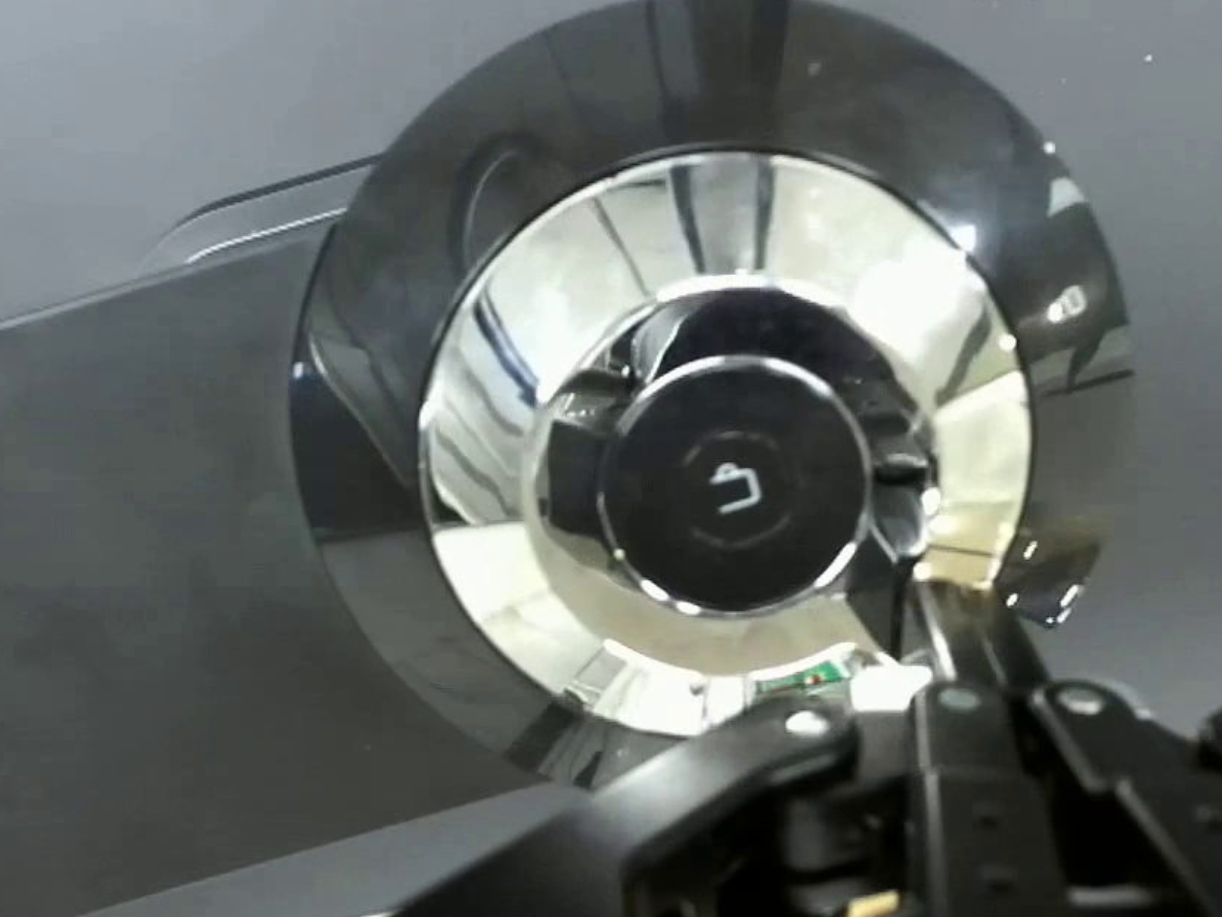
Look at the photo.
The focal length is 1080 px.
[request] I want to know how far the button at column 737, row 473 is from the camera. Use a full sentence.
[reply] The range from the camera to the button at column 737, row 473 is 165 mm.
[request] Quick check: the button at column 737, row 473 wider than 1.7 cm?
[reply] Yes.
